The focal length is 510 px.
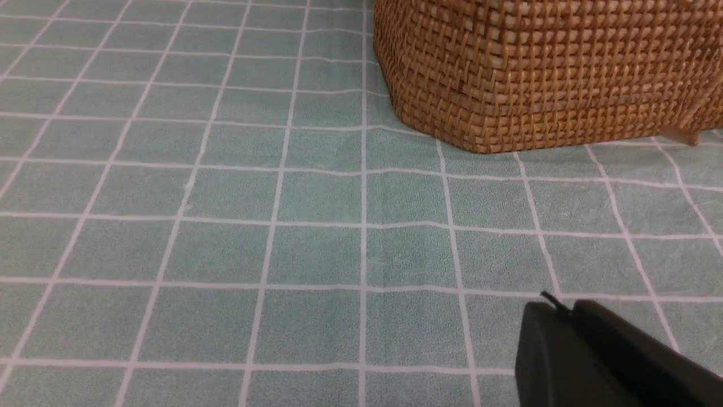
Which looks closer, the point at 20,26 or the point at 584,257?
the point at 584,257

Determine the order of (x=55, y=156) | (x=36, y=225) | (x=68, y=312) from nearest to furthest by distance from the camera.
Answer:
(x=68, y=312)
(x=36, y=225)
(x=55, y=156)

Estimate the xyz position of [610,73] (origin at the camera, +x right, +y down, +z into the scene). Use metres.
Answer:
(0.140, -0.078, 0.293)

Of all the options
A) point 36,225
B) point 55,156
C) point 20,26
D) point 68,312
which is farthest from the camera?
point 20,26

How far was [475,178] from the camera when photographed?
0.303 meters

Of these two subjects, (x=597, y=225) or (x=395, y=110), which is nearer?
(x=597, y=225)

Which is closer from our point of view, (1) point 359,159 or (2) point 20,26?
(1) point 359,159

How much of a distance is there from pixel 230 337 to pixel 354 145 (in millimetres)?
145

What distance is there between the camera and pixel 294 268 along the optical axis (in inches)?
9.84

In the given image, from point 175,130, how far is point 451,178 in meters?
0.173

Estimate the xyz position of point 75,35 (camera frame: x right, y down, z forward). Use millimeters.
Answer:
(-221, -133, 391)

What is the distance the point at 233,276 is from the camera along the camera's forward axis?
245mm

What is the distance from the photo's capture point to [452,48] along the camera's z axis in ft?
0.917

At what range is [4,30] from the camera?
392mm

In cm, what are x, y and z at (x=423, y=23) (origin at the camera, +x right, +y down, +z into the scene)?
(3.2, -10.3, 28.3)

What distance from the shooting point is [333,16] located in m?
0.437

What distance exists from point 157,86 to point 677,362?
13.67 inches

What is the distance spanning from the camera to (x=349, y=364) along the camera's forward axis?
21.7 centimetres

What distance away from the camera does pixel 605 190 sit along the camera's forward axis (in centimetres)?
30.1

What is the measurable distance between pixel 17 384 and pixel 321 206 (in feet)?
0.510

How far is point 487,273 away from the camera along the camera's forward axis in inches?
10.00

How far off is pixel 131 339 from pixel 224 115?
164 millimetres

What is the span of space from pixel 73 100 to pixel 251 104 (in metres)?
0.114
